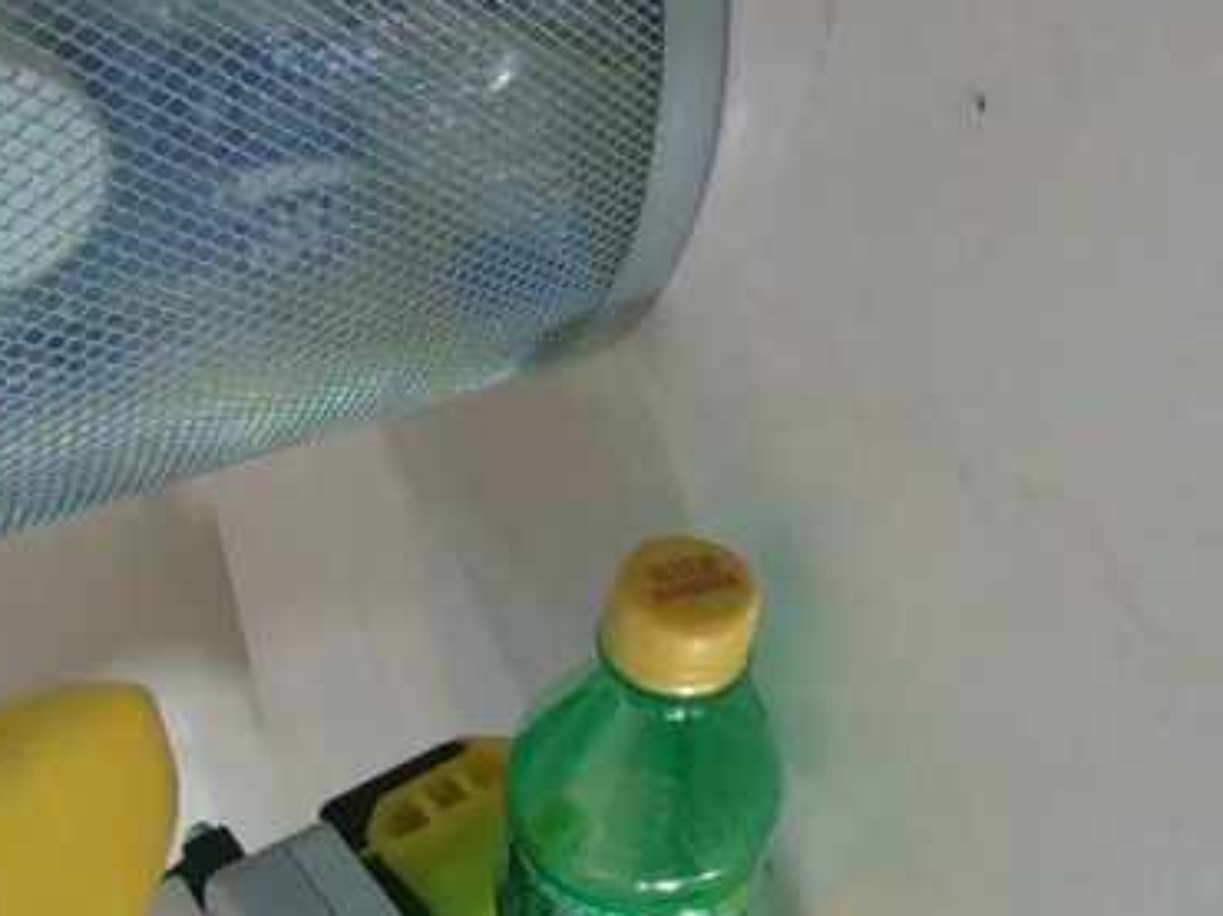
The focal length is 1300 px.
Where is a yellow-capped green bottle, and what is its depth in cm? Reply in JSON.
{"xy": [642, 775], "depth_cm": 26.3}
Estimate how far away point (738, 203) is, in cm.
27.8
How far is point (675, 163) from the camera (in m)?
0.275
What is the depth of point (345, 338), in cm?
25.2
